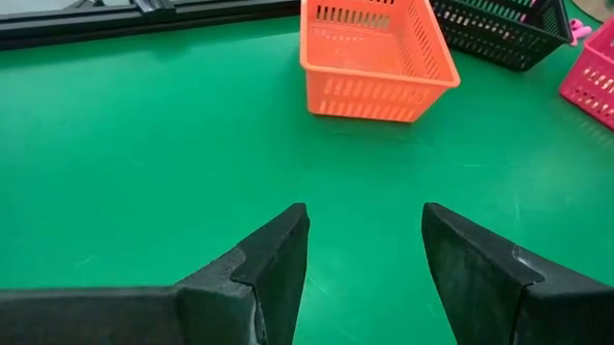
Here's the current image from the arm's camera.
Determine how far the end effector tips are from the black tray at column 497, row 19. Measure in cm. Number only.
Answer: 29.2
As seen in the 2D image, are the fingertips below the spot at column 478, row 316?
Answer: no
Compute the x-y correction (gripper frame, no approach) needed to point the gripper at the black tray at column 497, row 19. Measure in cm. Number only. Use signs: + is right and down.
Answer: 14.3, -7.4
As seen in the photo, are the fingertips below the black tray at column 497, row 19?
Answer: yes
